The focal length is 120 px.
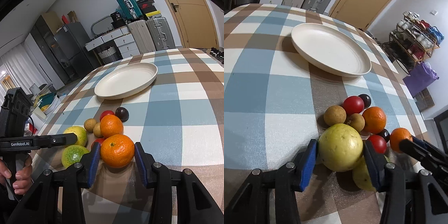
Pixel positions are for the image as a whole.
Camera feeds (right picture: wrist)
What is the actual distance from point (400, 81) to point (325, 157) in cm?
41.8

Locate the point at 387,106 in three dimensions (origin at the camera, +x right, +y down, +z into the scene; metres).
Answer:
(0.119, -0.013, 0.258)

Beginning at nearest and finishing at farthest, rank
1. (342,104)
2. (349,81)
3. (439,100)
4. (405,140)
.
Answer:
(405,140)
(342,104)
(349,81)
(439,100)

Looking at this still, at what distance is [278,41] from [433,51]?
1.756 metres

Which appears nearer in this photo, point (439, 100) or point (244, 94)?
point (244, 94)

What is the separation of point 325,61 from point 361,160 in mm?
191

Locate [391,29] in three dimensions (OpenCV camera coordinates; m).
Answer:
(1.010, -1.522, 1.631)

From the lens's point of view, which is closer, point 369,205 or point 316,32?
point 369,205

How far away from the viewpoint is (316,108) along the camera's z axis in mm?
164

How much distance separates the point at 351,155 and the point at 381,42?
217.2 centimetres

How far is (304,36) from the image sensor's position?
0.228 meters

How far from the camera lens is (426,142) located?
0.181 m

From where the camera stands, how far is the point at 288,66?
0.572 ft

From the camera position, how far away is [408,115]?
0.296 meters

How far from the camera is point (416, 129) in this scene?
11.16 inches

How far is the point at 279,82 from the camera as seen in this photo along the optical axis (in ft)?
0.502

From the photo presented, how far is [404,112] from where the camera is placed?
0.957 feet
